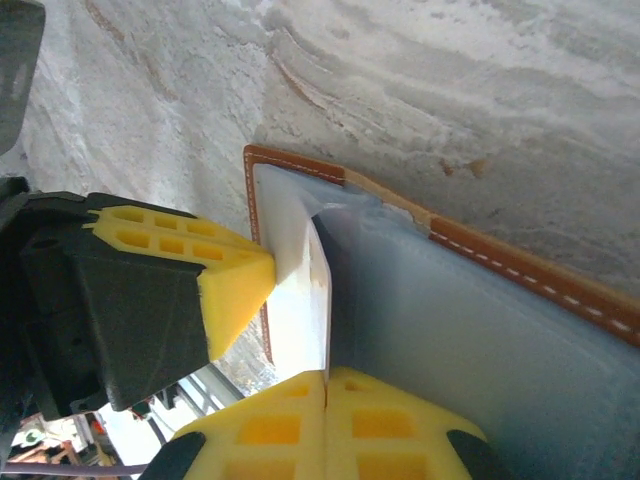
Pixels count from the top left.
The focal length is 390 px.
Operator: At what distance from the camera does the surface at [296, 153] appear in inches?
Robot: 5.3 in.
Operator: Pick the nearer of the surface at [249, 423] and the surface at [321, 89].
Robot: The surface at [249, 423].
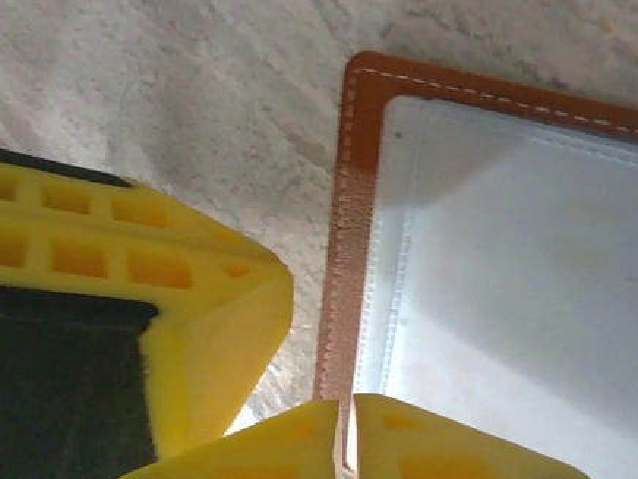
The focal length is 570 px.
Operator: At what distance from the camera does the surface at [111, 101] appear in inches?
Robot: 6.3 in.
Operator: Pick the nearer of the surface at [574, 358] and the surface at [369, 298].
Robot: The surface at [574, 358].
